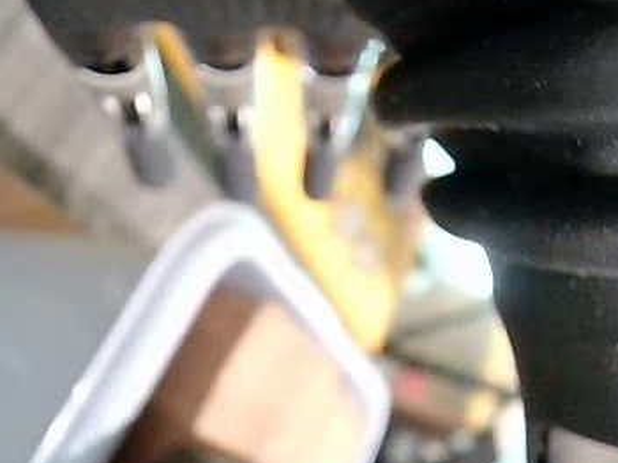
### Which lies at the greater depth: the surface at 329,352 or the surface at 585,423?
The surface at 329,352

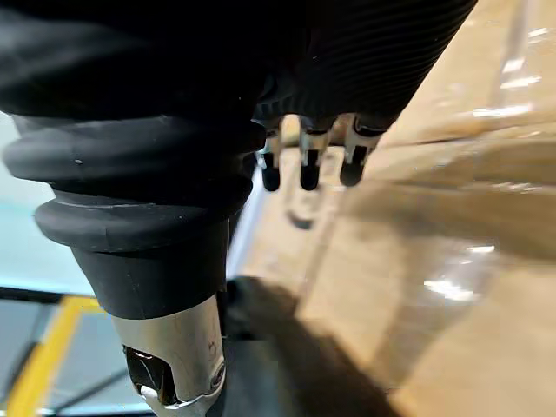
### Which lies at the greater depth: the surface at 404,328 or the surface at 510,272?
The surface at 404,328

